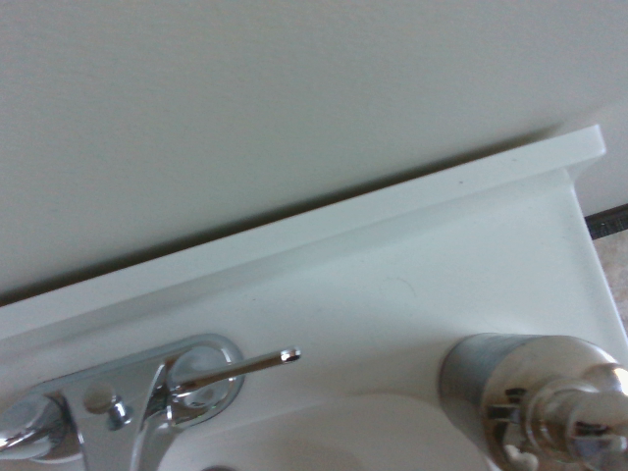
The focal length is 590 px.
[request] i need the depth for the surface at (402, 68)
Measure in cm. A rough figure will do.
[reply] 25
[request] Work out how far the surface at (402, 68) is from the surface at (101, 237). Measure in cm. A rough figure will do.
[reply] 19
[request] Which one's nearer, the surface at (401, 23) or the surface at (101, 237)?
[reply] surface at (401, 23)
[request] So how far is the surface at (265, 95) from the surface at (43, 128)? Measure in cm. A rough figure will do.
[reply] 8
[request] dist the surface at (279, 433) to the surface at (401, 23)? Measure in cm. A rough figure will do.
[reply] 28
[request] What's the depth of the surface at (177, 369) in this frame? Measure in cm. A rough figure will do.
[reply] 36
